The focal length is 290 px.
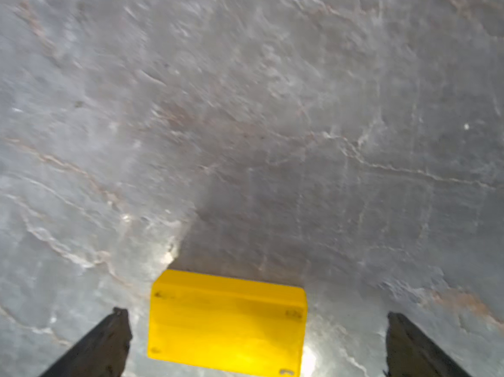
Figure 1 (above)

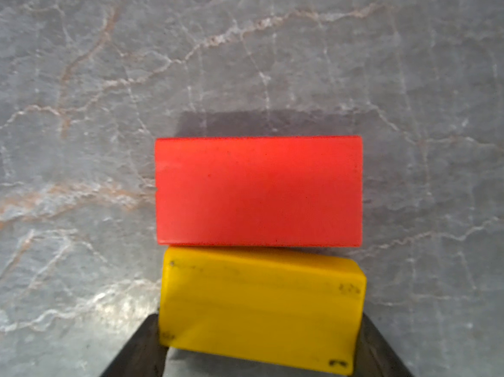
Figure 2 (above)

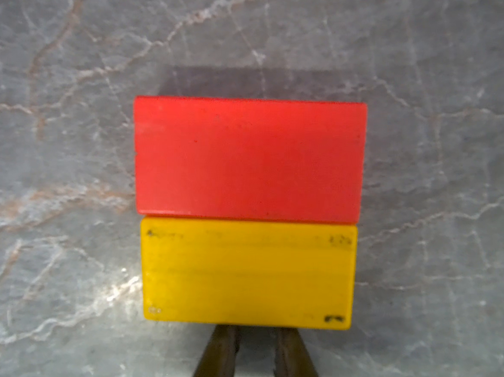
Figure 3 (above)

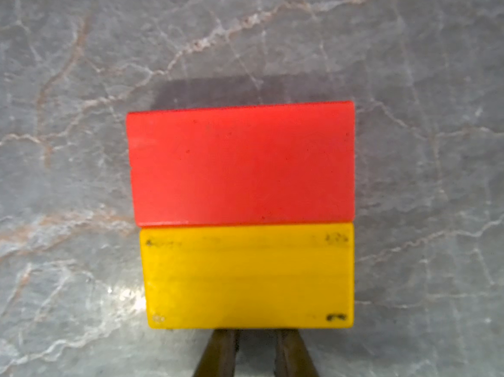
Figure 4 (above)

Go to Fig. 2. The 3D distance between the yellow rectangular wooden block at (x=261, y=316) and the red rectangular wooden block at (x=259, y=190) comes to 3.2 cm.
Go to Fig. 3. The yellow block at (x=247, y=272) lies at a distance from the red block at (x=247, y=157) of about 2.9 cm.
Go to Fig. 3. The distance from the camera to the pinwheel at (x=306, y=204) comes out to 7.4 cm.
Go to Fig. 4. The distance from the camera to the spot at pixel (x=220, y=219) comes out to 7.4 cm.
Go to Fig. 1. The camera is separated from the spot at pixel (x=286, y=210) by 11.6 cm.
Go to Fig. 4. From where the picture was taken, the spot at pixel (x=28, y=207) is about 9.6 cm away.
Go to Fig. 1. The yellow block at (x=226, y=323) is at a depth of 10.6 cm.
